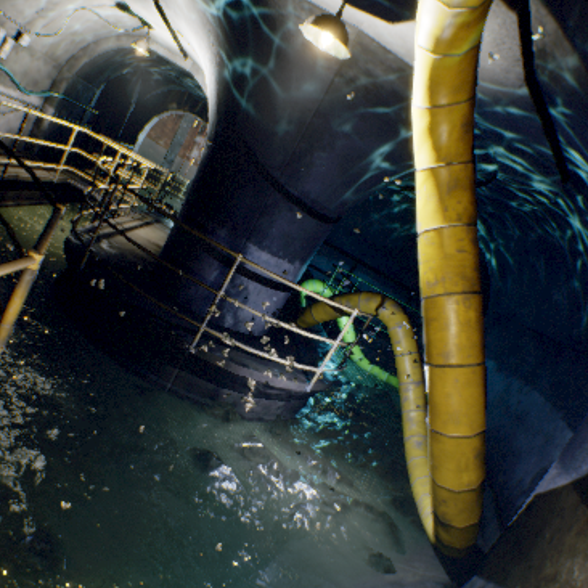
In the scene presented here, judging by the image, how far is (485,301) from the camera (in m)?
16.5

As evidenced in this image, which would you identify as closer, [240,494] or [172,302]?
[240,494]

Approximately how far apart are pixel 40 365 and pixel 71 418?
1.03 m

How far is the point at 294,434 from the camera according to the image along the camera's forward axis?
7439mm

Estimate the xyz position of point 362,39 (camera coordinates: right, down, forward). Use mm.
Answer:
(668, -2562, 5540)

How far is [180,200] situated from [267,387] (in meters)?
26.8

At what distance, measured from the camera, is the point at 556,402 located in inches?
317

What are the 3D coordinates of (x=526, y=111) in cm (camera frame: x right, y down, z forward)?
(209, -163, 499)

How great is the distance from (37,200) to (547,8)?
11.4 m

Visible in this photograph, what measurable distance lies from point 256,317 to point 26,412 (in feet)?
12.4

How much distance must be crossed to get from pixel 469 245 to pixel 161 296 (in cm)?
482

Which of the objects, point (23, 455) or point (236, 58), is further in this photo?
point (236, 58)

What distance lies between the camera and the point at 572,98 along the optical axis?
4296 millimetres

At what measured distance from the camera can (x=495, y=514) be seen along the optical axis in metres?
7.17

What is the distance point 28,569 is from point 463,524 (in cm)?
333

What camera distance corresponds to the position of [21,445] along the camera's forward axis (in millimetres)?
4384

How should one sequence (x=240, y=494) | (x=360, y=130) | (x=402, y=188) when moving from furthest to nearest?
(x=402, y=188), (x=360, y=130), (x=240, y=494)

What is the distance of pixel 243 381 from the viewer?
21.5 feet

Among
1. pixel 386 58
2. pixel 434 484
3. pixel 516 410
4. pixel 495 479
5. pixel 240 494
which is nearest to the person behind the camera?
pixel 434 484

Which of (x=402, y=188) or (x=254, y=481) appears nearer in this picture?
(x=254, y=481)

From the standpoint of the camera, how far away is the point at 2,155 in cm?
1095

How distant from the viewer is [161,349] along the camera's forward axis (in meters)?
6.34

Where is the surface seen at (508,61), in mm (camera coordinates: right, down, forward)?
(1642, -1775, 4280)
